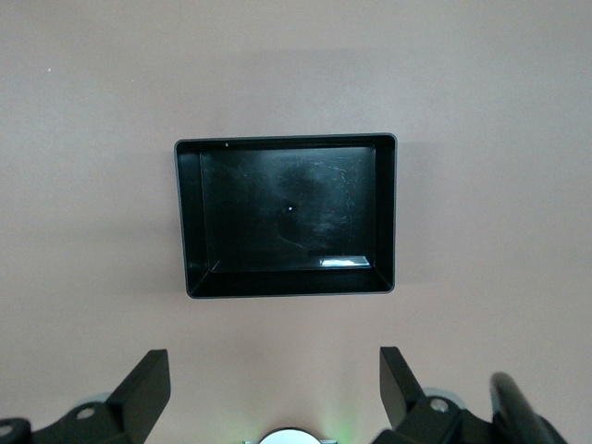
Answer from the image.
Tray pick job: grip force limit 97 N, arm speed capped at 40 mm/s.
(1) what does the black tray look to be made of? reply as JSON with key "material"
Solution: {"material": "plastic"}
(2) Say which is more distant from the camera: the box at pixel (x=287, y=215) or the point at (x=461, y=410).
Solution: The box at pixel (x=287, y=215)
(3) Depth estimate for the point at (x=238, y=269), please. Use inches. Roughly is fine. Say it as you would aloud.
Solution: Twenty-five inches
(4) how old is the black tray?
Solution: I can't tell the tray's age from the photo.
(5) From the viewpoint of this shot, is the point at (x=320, y=204) under 20 inches away? (yes/no)
Solution: No
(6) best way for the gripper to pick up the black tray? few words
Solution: Pinch one side wall, lift gently
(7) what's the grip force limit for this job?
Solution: 97 N
